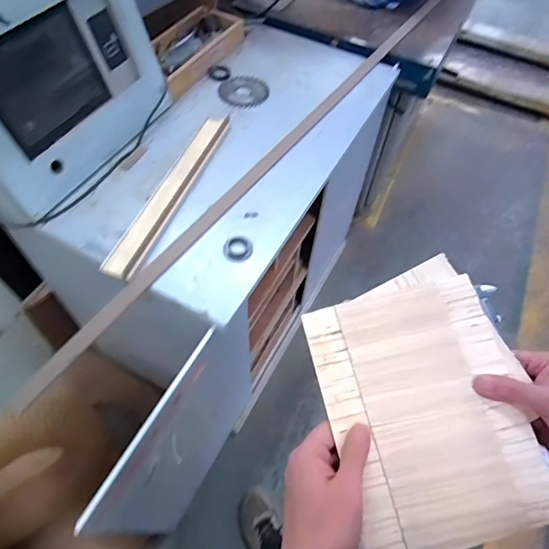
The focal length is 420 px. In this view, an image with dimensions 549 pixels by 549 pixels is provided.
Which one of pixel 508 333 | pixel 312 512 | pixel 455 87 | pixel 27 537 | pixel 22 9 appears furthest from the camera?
pixel 455 87

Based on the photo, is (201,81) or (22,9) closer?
(22,9)

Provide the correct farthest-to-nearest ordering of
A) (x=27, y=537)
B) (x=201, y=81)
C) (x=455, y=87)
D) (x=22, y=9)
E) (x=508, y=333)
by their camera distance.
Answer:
(x=455, y=87) > (x=508, y=333) > (x=27, y=537) > (x=201, y=81) > (x=22, y=9)

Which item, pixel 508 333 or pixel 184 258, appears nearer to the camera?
pixel 184 258

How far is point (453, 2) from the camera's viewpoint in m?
1.443

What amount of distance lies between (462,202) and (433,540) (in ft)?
6.526

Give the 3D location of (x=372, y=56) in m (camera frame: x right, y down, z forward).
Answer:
(0.280, -0.625, 1.196)

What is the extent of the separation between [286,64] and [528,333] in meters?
1.412

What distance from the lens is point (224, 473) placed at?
52.77 inches

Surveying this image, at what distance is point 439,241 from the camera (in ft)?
6.473

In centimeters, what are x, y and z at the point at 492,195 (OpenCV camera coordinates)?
(109.2, -39.7, 209.8)

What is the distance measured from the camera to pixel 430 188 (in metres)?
2.187

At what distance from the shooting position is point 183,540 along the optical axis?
4.126ft

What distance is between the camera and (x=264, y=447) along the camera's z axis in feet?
4.665

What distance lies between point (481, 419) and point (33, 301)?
1.110m

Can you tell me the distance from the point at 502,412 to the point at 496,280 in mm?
1636

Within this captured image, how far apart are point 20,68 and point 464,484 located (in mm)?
860

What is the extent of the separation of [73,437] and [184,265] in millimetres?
779

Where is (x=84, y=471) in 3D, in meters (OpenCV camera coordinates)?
(-0.564, 0.583, 1.240)

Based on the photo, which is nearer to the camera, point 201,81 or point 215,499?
point 201,81

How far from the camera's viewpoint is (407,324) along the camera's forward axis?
414 mm

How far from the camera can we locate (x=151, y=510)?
1.011 meters

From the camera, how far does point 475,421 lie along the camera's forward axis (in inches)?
15.08
